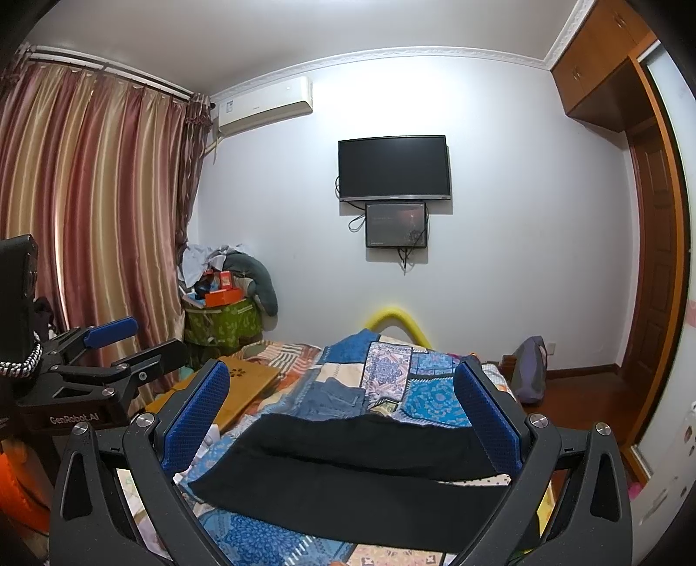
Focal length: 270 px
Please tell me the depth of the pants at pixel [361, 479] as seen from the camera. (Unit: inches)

The pants at pixel [361, 479] sits about 16.2 in away.

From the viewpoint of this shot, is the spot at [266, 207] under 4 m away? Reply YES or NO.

YES

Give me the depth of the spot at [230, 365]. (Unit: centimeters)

Around 109.1 cm.

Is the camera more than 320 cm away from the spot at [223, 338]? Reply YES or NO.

NO

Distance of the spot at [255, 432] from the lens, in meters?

Estimated at 0.572 m.

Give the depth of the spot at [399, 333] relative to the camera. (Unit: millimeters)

Estimated at 1807 mm.

